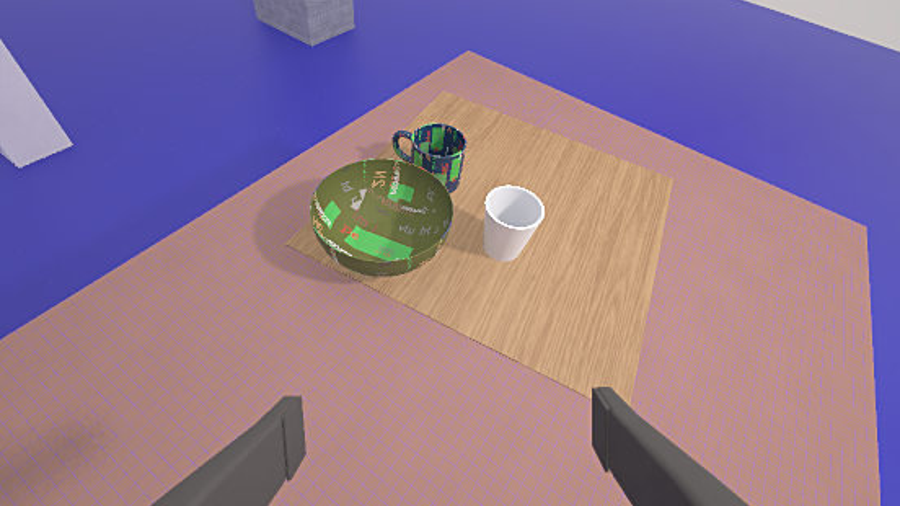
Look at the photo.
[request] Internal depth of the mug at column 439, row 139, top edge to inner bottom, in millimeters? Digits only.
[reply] 64
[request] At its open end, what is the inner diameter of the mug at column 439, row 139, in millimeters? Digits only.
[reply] 71
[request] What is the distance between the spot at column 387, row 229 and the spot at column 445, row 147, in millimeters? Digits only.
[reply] 164
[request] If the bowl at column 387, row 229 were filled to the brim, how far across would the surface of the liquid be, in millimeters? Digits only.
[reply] 162
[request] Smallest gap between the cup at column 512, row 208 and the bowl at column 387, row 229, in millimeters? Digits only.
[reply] 39
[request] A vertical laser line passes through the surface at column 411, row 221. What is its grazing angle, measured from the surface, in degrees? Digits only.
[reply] 57
